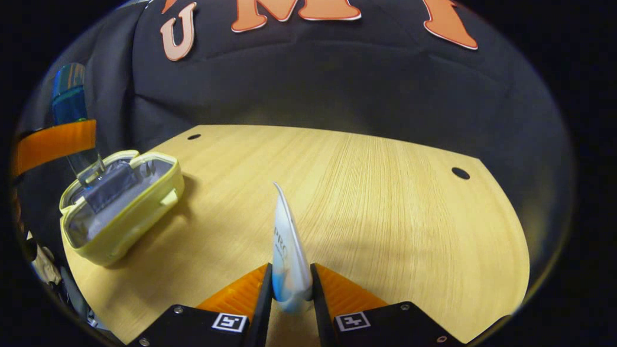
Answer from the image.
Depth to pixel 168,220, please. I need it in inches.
10
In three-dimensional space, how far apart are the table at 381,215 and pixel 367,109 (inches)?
13
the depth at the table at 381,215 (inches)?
11
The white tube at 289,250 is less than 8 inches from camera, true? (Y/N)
Y
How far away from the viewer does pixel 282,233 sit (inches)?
5
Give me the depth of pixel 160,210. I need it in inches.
9
